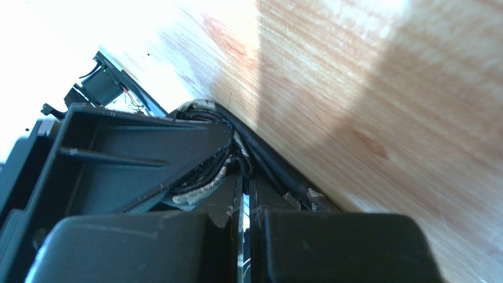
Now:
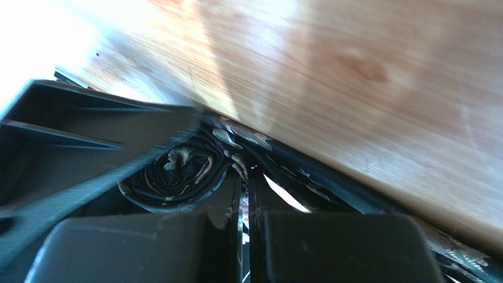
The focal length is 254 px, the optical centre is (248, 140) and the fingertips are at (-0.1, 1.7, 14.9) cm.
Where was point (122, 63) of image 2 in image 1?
[169, 68]
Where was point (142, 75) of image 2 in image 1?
[184, 82]
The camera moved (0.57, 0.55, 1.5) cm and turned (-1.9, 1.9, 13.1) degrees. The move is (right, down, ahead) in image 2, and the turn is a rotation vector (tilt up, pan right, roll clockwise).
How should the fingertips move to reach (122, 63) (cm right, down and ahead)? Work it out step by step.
Match in image 1: (169, 68)
Lens distortion: small
Corrected for the turn = (169, 68) rotated by (1.9, -1.9, -13.1) degrees = (143, 79)
Shift in x = 143 - 122 = 21 px
Pixels from centre = 143 - 248 = -105 px
Depth = (focal length × move right - pixels from centre × move ahead) / shift = (254 × 0.57 - (-105) × 1.5) / 21 = (144.78 - (-157.5)) / 21 = 302.28 / 21 = 14.4 cm
Right of the camera = (x - centre x) × depth / focal length = (122 - 248) × 14.4 / 254 = -7.1 cm
Down from the camera = (y - centre y) × depth / focal length = (63 - 140) × 14.4 / 254 = -4.4 cm
From the fingertips = (right, down, depth) - fingertips = (-7.1, -4.4, 14.4) - (-0.1, 1.7, 14.9) = (-7.0, -6.1, -0.5) cm
Between the fingers? no
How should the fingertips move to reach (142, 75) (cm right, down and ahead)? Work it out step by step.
Match in image 1: (184, 82)
Lens distortion: small
Corrected for the turn = (184, 82) rotated by (1.9, -1.9, -13.1) degrees = (162, 90)
Shift in x = 162 - 142 = 20 px
Pixels from centre = 162 - 248 = -86 px
Depth = (focal length × move right - pixels from centre × move ahead) / shift = (254 × 0.57 - (-86) × 1.5) / 20 = (144.78 - (-129)) / 20 = 273.78 / 20 = 13.7 cm
Right of the camera = (x - centre x) × depth / focal length = (142 - 248) × 13.7 / 254 = -5.7 cm
Down from the camera = (y - centre y) × depth / focal length = (75 - 140) × 13.7 / 254 = -3.5 cm
From the fingertips = (right, down, depth) - fingertips = (-5.7, -3.5, 13.7) - (-0.1, 1.7, 14.9) = (-5.6, -5.2, -1.2) cm
Between the fingers? no
